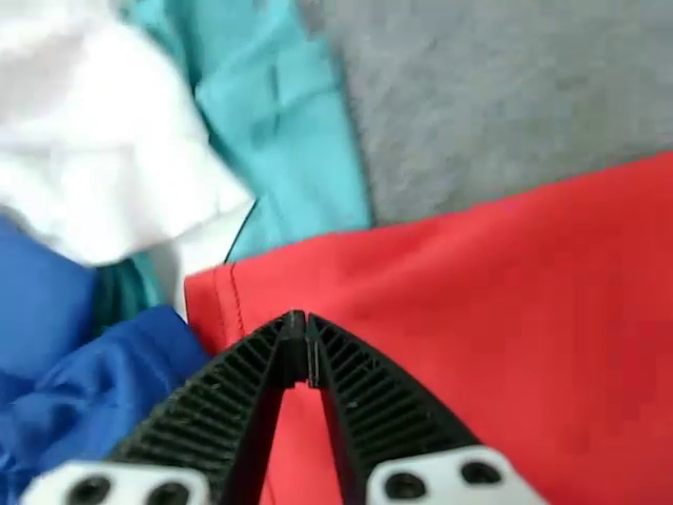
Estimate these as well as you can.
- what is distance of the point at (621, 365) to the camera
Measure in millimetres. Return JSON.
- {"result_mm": 153}
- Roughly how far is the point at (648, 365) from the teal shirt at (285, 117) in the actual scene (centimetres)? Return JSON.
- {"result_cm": 14.6}
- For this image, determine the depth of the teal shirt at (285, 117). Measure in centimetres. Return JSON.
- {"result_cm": 17.2}
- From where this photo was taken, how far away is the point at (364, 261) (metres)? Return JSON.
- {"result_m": 0.156}
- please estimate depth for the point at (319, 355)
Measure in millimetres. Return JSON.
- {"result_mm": 110}
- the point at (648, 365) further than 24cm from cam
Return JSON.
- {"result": false}
